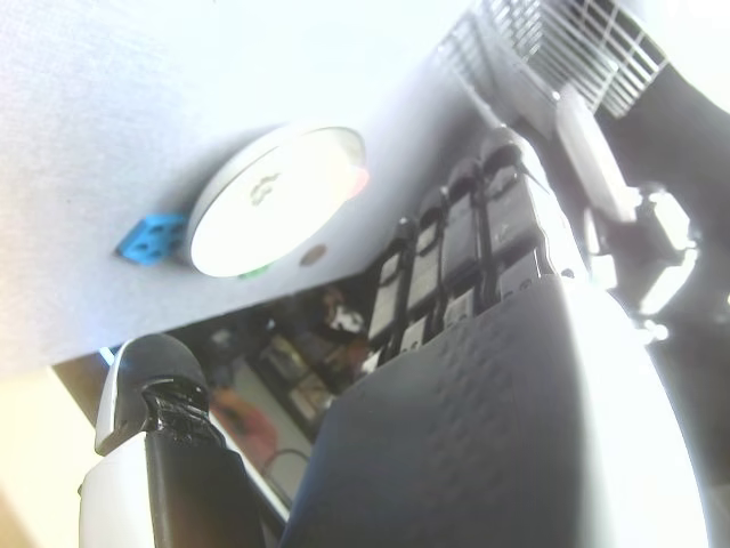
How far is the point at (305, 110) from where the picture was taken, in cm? 28.5cm
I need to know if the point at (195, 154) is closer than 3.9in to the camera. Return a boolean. False
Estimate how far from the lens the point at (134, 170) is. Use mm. 218mm
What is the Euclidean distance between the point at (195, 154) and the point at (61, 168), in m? 0.075m
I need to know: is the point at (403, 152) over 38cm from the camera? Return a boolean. True
